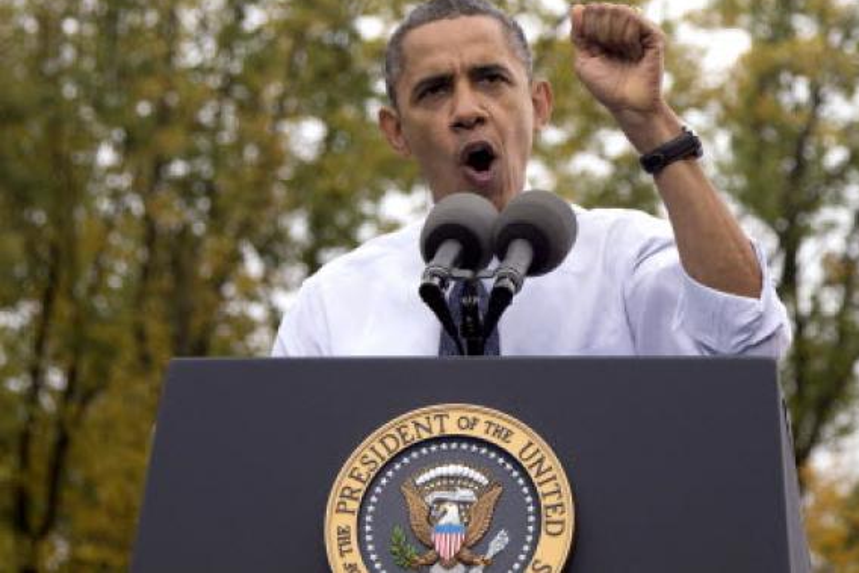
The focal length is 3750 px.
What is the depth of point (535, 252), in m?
6.133
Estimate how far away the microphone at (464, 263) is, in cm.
614.1
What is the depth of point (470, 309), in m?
6.027
